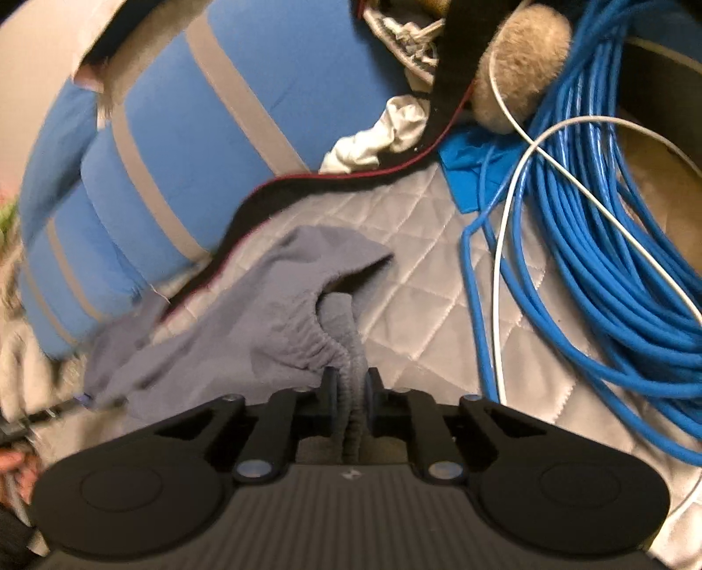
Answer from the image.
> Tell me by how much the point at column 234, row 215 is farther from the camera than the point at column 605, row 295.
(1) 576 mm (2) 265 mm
2
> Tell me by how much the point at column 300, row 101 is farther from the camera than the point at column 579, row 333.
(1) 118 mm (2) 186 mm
2
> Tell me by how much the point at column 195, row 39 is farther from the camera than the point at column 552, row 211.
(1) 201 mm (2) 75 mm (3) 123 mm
3
